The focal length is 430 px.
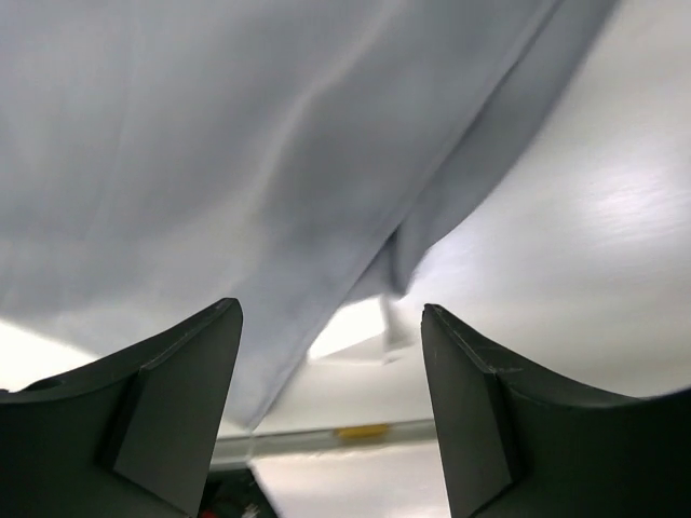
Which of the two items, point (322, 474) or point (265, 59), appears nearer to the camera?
point (265, 59)

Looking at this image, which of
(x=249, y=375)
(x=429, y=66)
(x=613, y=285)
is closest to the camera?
(x=429, y=66)

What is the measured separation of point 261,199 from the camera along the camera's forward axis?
0.711 ft

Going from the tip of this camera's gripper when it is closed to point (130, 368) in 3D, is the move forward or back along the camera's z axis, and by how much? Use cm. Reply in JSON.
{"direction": "back", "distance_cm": 6.5}

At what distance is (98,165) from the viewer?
9.14 inches

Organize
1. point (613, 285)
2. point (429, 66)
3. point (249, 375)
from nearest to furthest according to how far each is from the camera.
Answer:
1. point (429, 66)
2. point (613, 285)
3. point (249, 375)

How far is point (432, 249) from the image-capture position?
0.750 feet

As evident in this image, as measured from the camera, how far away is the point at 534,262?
22.1cm

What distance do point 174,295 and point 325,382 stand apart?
112 millimetres

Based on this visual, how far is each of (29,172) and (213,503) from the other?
0.291 meters

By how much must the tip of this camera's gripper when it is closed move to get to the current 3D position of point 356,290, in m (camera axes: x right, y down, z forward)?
(0.012, -0.001, 0.083)

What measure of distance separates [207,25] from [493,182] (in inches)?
5.84

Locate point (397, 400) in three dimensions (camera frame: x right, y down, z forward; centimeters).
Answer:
(3.4, 9.1, 27.9)

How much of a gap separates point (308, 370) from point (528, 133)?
191mm

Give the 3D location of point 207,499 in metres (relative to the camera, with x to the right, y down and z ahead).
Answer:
(-0.116, 0.199, 0.354)

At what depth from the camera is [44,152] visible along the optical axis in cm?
23.6

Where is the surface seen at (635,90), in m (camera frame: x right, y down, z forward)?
(0.124, -0.074, 0.179)

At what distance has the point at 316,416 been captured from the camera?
0.982ft

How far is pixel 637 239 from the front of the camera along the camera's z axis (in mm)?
206

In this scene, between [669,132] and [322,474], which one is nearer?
[669,132]

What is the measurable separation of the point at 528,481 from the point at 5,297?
35.5 centimetres

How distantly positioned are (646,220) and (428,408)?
6.51 inches

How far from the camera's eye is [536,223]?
0.212 m

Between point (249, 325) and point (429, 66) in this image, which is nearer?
point (429, 66)

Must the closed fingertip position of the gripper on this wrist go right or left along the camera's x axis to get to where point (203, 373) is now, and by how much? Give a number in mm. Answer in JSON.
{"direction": "left", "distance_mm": 32}

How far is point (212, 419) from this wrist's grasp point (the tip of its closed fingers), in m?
0.052

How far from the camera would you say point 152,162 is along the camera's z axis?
22.3 cm
